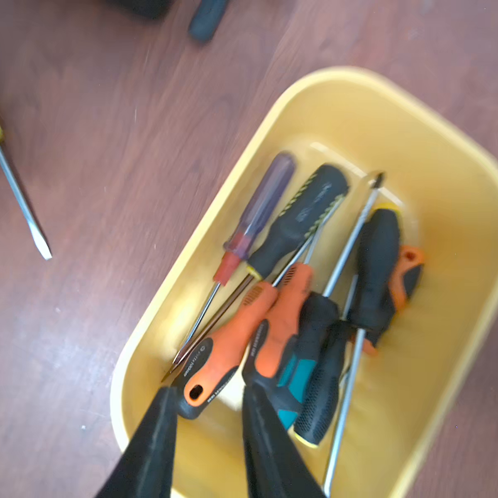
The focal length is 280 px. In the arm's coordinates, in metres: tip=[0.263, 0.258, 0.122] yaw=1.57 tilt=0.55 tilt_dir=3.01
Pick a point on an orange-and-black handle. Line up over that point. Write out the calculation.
Orange-and-black handle: pixel (224, 345)
Going straight down, the gripper lands at: (201, 332)
Error right in the picture: about 0.015 m
Error up in the picture: about -0.004 m
Picture right, in the arm's axes = (cos(yaw), sin(yaw)) = (cos(1.57), sin(1.57)) = (0.001, 1.000)
Picture up, in the arm's axes = (-sin(yaw), cos(yaw)) = (-1.000, 0.001)
Move = error right * picture right + error up * picture up = 0.015 * (0.001, 1.000) + (-0.004) * (-1.000, 0.001) = (0.004, 0.015) m
New position = tip + move = (0.263, 0.258) + (0.004, 0.015) = (0.267, 0.273) m
Length of the move = sqrt(0.004^2 + 0.015^2) = 0.016 m
Already lined up (within 0.02 m)? 0.016 < 0.02, so yes
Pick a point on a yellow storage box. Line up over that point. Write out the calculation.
Yellow storage box: pixel (440, 142)
Going straight down, the gripper lands at: (201, 332)
Error right in the picture: about 0.145 m
Error up in the picture: about 0.118 m
Picture right, in the arm's axes = (cos(yaw), sin(yaw)) = (cos(1.57), sin(1.57)) = (0.001, 1.000)
Picture up, in the arm's axes = (-sin(yaw), cos(yaw)) = (-1.000, 0.001)
Move = error right * picture right + error up * picture up = 0.145 * (0.001, 1.000) + 0.118 * (-1.000, 0.001) = (-0.118, 0.145) m
New position = tip + move = (0.263, 0.258) + (-0.118, 0.145) = (0.145, 0.403) m
Length of the move = sqrt((-0.118)^2 + 0.145^2) = 0.187 m
Already lined up (within 0.02 m)? 0.187 >= 0.02, so no
